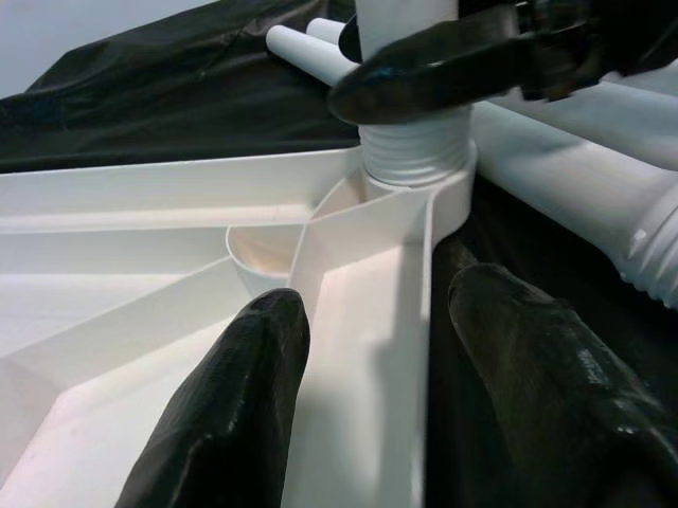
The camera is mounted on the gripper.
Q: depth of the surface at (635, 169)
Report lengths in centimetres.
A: 15.9 centimetres
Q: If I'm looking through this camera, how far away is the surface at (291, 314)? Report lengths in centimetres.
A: 9.1 centimetres
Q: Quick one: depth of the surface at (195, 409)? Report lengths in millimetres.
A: 60 millimetres
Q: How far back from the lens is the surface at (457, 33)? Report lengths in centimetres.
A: 13.5 centimetres
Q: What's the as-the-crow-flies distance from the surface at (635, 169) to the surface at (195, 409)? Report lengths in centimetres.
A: 17.3 centimetres
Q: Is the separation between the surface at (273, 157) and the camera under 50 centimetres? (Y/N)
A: Y
